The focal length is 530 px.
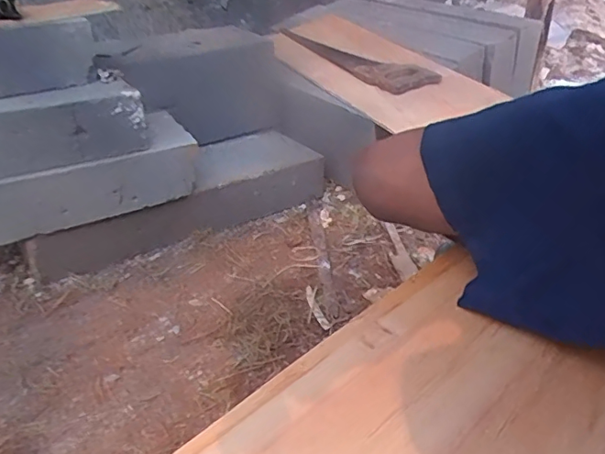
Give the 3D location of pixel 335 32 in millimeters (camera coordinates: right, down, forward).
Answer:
(80, -477, 1305)

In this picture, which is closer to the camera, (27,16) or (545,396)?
(545,396)

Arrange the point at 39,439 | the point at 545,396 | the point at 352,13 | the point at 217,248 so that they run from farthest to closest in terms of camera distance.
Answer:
the point at 352,13 > the point at 217,248 > the point at 39,439 > the point at 545,396

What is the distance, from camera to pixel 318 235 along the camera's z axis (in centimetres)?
102.7

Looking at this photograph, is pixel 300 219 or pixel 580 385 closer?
pixel 580 385

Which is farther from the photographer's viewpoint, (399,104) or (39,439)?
(399,104)

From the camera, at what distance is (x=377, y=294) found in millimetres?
887

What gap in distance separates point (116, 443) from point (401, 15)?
1219 mm

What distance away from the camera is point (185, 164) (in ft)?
3.057

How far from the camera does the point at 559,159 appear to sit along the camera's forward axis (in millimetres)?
494

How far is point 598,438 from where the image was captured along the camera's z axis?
1.378 ft

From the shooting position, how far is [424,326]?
1.695 ft

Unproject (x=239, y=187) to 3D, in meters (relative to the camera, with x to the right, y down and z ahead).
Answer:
(-0.118, -0.075, 1.013)

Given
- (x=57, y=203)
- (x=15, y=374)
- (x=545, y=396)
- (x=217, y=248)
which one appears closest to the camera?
(x=545, y=396)

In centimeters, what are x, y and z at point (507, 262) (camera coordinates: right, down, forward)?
(20.0, 3.5, 51.7)

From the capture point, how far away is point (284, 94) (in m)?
1.187

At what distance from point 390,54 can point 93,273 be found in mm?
770

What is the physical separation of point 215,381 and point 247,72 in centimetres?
68.0

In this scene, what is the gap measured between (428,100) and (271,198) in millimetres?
374

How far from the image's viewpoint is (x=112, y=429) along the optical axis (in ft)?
2.143

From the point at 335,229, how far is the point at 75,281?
470mm

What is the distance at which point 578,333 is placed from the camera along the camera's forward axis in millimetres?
493

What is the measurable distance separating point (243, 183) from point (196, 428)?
48.6 cm
